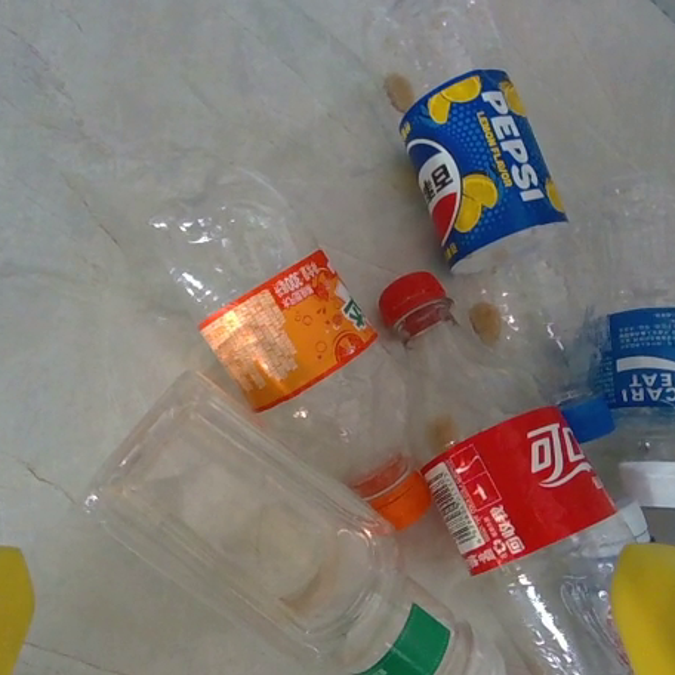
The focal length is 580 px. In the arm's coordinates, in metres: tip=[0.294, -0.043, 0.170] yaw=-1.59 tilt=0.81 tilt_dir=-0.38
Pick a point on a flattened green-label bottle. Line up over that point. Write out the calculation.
Flattened green-label bottle: pixel (281, 549)
Going straight down, the gripper lands at: (207, 555)
Gap right in the image ≈ 0.024 m
Gap up in the image ≈ 0.001 m
Image right, in the arm's axes = (cos(yaw), sin(yaw)) = (cos(-1.59), sin(-1.59)) = (-0.019, -1.000)
Image up, in the arm's axes = (-sin(yaw), cos(yaw)) = (1.000, -0.019)
Move = gap right × image right + gap up × image up = 0.024 × (-0.019, -1.000) + 0.001 × (1.000, -0.019) = (0.001, -0.024) m
Target = tip + move = (0.294, -0.043) + (0.001, -0.024) = (0.295, -0.067) m
Length of the move = √(0.001² + (-0.024)²) = 0.024 m
Lined up to begin with (within 0.02 m)? 0.024 ≥ 0.02, so no
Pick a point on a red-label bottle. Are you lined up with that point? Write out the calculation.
Red-label bottle: pixel (524, 490)
Going straight down, the gripper lands at: (207, 555)
Gap right in the image ≈ 0.108 m
Gap up in the image ≈ 0.020 m
Image right, in the arm's axes = (cos(yaw), sin(yaw)) = (cos(-1.59), sin(-1.59)) = (-0.019, -1.000)
Image up, in the arm's axes = (-sin(yaw), cos(yaw)) = (1.000, -0.019)
Move = gap right × image right + gap up × image up = 0.108 × (-0.019, -1.000) + 0.020 × (1.000, -0.019) = (0.018, -0.108) m
Target = tip + move = (0.294, -0.043) + (0.018, -0.108) = (0.312, -0.151) m
Length of the move = √(0.018² + (-0.108)²) = 0.109 m
Lined up (within 0.02 m)? 0.109 ≥ 0.02, so no
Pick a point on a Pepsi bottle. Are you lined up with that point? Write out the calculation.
Pepsi bottle: pixel (480, 165)
Going straight down, the gripper lands at: (207, 555)
Gap right in the image ≈ 0.109 m
Gap up in the image ≈ 0.159 m
Image right, in the arm's axes = (cos(yaw), sin(yaw)) = (cos(-1.59), sin(-1.59)) = (-0.019, -1.000)
Image up, in the arm's axes = (-sin(yaw), cos(yaw)) = (1.000, -0.019)
Move = gap right × image right + gap up × image up = 0.109 × (-0.019, -1.000) + 0.159 × (1.000, -0.019) = (0.157, -0.112) m
Target = tip + move = (0.294, -0.043) + (0.157, -0.112) = (0.451, -0.155) m
Length of the move = √(0.157² + (-0.112)²) = 0.193 m
Lined up (within 0.02 m)? 0.193 ≥ 0.02, so no
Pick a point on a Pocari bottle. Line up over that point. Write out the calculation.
Pocari bottle: pixel (657, 363)
Going straight down, the gripper lands at: (207, 555)
Gap right in the image ≈ 0.192 m
Gap up in the image ≈ 0.077 m
Image right, in the arm's axes = (cos(yaw), sin(yaw)) = (cos(-1.59), sin(-1.59)) = (-0.019, -1.000)
Image up, in the arm's axes = (-sin(yaw), cos(yaw)) = (1.000, -0.019)
Move = gap right × image right + gap up × image up = 0.192 × (-0.019, -1.000) + 0.077 × (1.000, -0.019) = (0.073, -0.193) m
Target = tip + move = (0.294, -0.043) + (0.073, -0.193) = (0.367, -0.236) m
Length of the move = √(0.073² + (-0.193)²) = 0.206 m
Lined up to begin with (within 0.02 m)? 0.206 ≥ 0.02, so no
